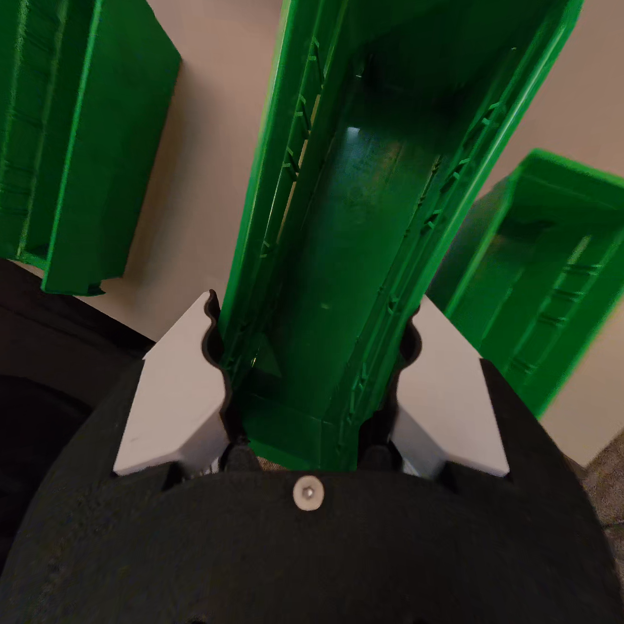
camera range to the spot at <553, 246>: 25.1 cm
camera range to the spot at <557, 381>: 20.6 cm
camera range to the spot at <65, 179>: 22.5 cm
